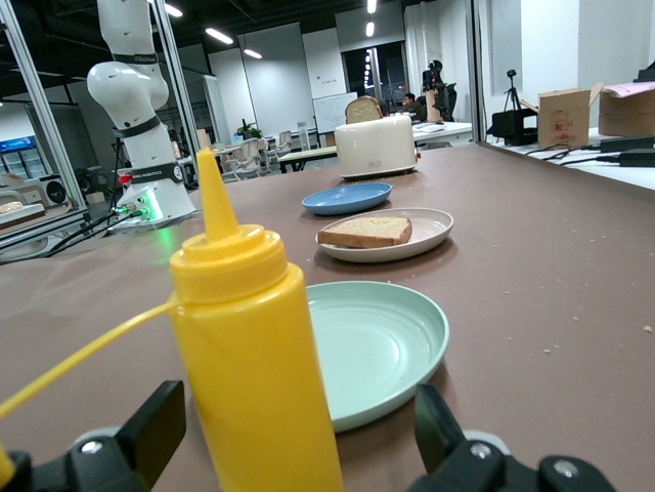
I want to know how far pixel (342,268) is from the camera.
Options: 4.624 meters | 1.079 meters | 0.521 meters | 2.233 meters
0.521 meters
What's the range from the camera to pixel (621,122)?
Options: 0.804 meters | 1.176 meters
1.176 meters
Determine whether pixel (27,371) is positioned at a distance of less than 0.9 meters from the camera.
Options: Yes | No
Yes
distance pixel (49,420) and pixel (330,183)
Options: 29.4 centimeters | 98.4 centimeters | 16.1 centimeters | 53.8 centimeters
98.4 centimeters
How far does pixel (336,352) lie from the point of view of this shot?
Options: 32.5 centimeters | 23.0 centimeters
32.5 centimeters
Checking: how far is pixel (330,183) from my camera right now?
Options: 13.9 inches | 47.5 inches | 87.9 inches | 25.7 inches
47.5 inches
